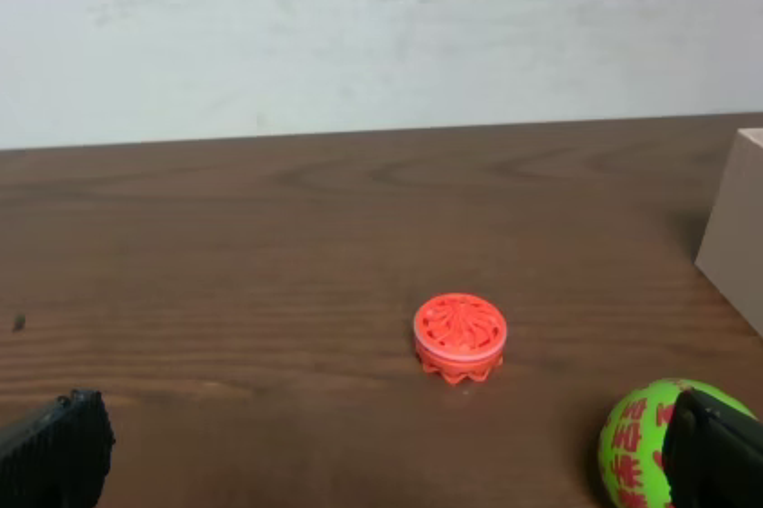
Operator: After a vertical cut through the gripper's center, which piece, right or left, should I keep to hold on to the green ball?
Robot: right
Operator: Treated as a south-up map, would the green ball lie to the south of the orange disc?
Robot: no
Operator: If the picture were gradually cropped from its left side, which of the orange disc or the green ball would survive longer?
Robot: the green ball
Operator: If this image is rotated 90 degrees clockwise, would the orange disc end up below or above the gripper?
Robot: below
